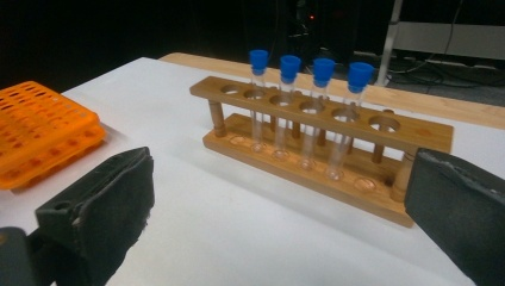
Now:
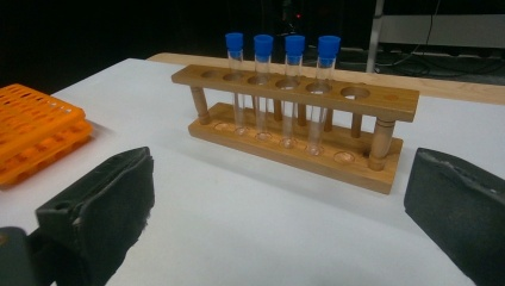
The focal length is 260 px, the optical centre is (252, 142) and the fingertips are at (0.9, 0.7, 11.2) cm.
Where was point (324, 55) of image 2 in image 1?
[355, 83]
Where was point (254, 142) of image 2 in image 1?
[271, 160]
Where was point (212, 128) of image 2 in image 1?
[228, 141]
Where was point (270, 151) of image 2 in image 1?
[288, 172]
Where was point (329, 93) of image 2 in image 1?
[356, 121]
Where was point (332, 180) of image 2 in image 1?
[351, 207]
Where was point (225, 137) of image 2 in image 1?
[241, 152]
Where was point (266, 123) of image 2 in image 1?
[284, 140]
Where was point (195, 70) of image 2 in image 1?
[215, 83]
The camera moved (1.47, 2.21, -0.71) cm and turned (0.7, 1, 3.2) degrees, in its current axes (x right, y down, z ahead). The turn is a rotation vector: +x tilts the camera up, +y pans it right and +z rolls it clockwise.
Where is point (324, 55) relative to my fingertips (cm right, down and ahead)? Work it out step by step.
Match in image 1: (355, 83)
Lens distortion: small
Corrected for the turn = (355, 83) rotated by (-0.7, -1, -3.2) degrees = (346, 81)
Disparity in y = 81 - 55 = 26 px
Pixels from centre = 81 - 142 = -61 px
Depth = (focal length × move down - pixels from centre × move ahead) / disparity = (260 × 2.21 - (-61) × (-0.71)) / 26 = (574.6 - 43.31) / 26 = 531.29 / 26 = 20.4 cm
Right of the camera = (x - centre x) × depth / focal length = (324 - 252) × 20.4 / 260 = 5.6 cm
Down from the camera = (y - centre y) × depth / focal length = (55 - 142) × 20.4 / 260 = -6.8 cm
From the fingertips = (right, down, depth) - fingertips = (5.6, -6.8, 20.4) - (0.9, 0.7, 11.2) = (4.7, -7.5, 9.2) cm
Between the fingers? no
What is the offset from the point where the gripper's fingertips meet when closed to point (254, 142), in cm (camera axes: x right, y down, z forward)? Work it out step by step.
Match in image 1: (271, 160)
Lens distortion: small
Corrected for the turn = (271, 160) rotated by (-0.7, -1, -3.2) degrees = (268, 162)
Disparity in y = 162 - 142 = 20 px
Pixels from centre = 162 - 142 = 20 px
Depth = (focal length × move down - pixels from centre × move ahead) / disparity = (260 × 2.21 - 20 × (-0.71)) / 20 = (574.6 - (-14.2)) / 20 = 588.8 / 20 = 29.4 cm
Right of the camera = (x - centre x) × depth / focal length = (254 - 252) × 29.4 / 260 = 0.2 cm
Down from the camera = (y - centre y) × depth / focal length = (142 - 142) × 29.4 / 260 = 0.0 cm
From the fingertips = (right, down, depth) - fingertips = (0.2, 0.0, 29.4) - (0.9, 0.7, 11.2) = (-0.7, -0.7, 18.2) cm
Between the fingers? no
